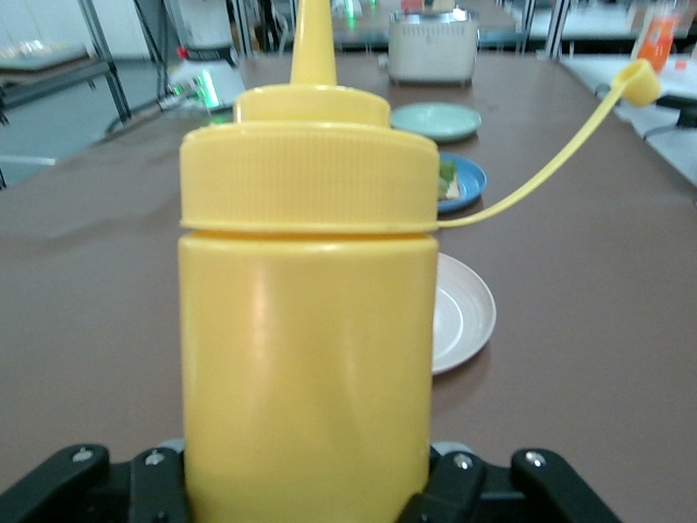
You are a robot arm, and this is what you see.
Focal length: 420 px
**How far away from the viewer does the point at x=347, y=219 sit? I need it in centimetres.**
7.8 cm

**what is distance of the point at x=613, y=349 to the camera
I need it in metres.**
0.408 m

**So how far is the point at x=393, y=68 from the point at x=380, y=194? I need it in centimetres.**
128.7 cm

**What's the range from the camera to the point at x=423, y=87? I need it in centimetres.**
121.6 cm

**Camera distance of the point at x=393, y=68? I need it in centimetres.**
123.3 cm

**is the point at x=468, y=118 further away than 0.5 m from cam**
yes

